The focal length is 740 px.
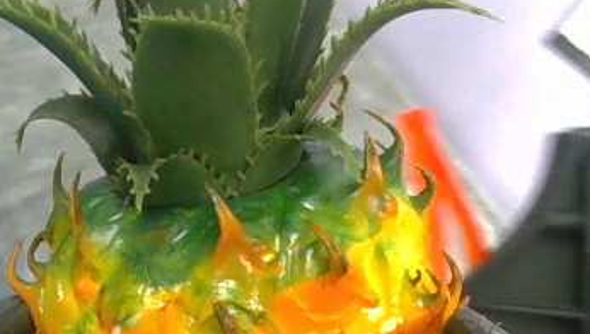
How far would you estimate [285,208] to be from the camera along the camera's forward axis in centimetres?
13.1

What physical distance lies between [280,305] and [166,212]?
0.089 ft

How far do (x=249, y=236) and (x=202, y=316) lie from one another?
0.016 m

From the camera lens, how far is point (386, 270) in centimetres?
13.0

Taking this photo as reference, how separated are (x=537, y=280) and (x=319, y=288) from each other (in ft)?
0.681

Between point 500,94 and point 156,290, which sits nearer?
point 156,290

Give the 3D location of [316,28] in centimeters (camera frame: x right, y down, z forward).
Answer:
(0.3, -2.3, 12.6)

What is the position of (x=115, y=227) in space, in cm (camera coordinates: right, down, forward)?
(-3.2, 1.1, 13.1)

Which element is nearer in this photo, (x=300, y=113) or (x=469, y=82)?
(x=300, y=113)

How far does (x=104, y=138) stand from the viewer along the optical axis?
13.1 cm

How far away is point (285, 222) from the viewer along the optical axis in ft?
0.422

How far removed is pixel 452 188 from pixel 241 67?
2.317ft

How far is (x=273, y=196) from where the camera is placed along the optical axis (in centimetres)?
13.3

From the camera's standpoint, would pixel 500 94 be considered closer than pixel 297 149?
No

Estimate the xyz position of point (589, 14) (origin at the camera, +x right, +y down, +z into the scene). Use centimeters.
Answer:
(12.2, -6.3, 31.6)

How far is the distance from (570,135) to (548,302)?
0.070 metres

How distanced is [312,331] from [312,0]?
0.055 m

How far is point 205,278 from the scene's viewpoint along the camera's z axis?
12.5 cm

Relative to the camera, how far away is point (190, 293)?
124 mm

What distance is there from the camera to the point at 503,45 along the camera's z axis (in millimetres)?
812

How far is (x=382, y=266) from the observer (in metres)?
0.130
